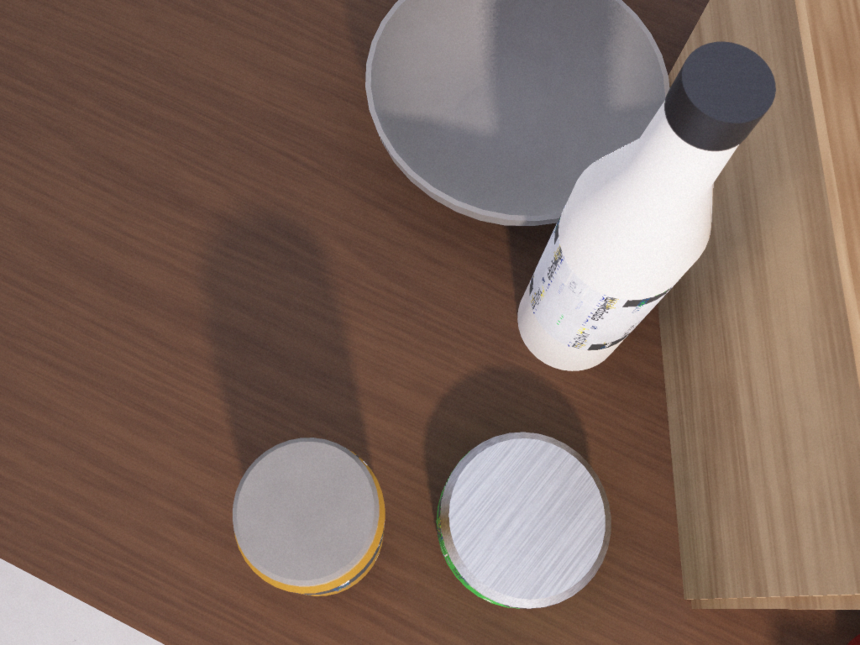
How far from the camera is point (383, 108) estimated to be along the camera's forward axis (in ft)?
1.582

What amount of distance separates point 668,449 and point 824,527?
0.161 m

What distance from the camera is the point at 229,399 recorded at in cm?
45.5

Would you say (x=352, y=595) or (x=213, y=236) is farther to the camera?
(x=213, y=236)

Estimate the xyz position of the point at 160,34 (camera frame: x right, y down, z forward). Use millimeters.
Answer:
(-169, -181, 527)

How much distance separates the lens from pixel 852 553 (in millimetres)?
282

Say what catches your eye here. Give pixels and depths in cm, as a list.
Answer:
- jar (309,516): 33.7 cm
- bottle (642,212): 31.5 cm

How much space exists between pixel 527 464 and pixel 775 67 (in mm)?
212

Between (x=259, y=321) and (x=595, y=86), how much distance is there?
0.250 meters

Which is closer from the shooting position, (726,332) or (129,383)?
(726,332)

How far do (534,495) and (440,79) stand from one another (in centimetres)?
26.2

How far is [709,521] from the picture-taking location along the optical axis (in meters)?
0.405

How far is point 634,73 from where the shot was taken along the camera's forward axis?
1.636ft

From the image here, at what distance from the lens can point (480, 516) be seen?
40.8cm

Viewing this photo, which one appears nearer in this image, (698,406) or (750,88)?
(750,88)

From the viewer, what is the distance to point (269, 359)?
0.463 metres

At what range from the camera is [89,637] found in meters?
1.044

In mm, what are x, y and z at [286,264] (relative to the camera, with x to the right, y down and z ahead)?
(-82, -34, 482)
